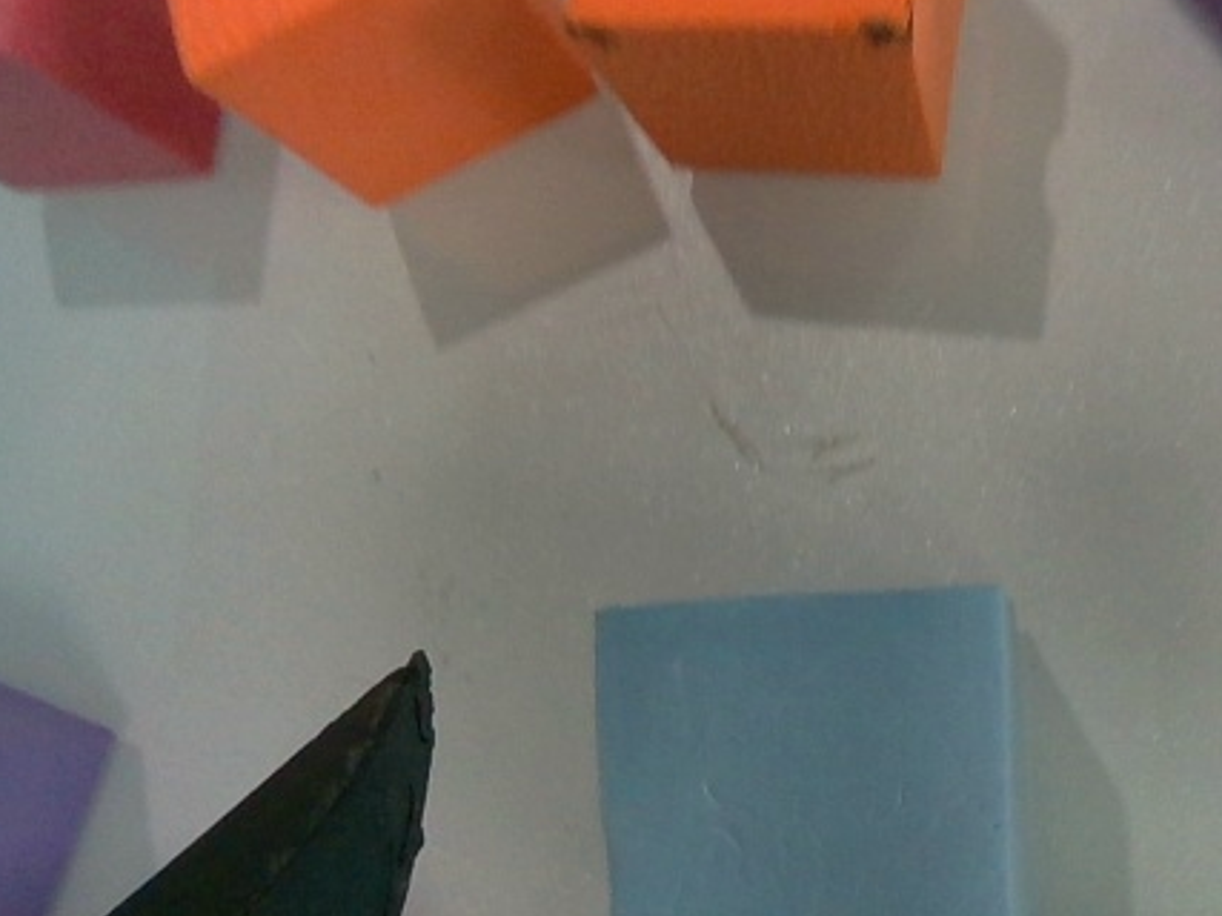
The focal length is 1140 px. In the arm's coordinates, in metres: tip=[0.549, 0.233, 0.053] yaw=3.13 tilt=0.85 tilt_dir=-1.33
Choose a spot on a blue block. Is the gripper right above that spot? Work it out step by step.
Blue block: at (814, 828)
Spot straight below the gripper: (936, 710)
Gap right in the image ≈ -0.017 m
Gap up in the image ≈ -0.015 m
Image right, in the arm's axes = (cos(yaw), sin(yaw)) = (cos(3.13), sin(3.13)) = (-1.000, 0.012)
Image up, in the arm's axes = (-sin(yaw), cos(yaw)) = (-0.012, -1.000)
Move = gap right × image right + gap up × image up = -0.017 × (-1.000, 0.012) + (-0.015) × (-0.012, -1.000) = (0.017, 0.015) m
Target = tip + move = (0.549, 0.233) + (0.017, 0.015) = (0.566, 0.248) m
Distance to move = √(0.017² + 0.015²) = 0.023 m
Lined up (within 0.02 m)? 0.023 ≥ 0.02, so no
